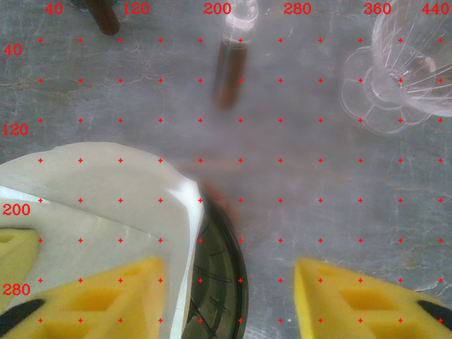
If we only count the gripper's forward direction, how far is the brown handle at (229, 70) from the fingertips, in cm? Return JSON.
{"result_cm": 15.4}
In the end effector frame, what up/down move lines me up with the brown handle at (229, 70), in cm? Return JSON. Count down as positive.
{"down_cm": -4.6}
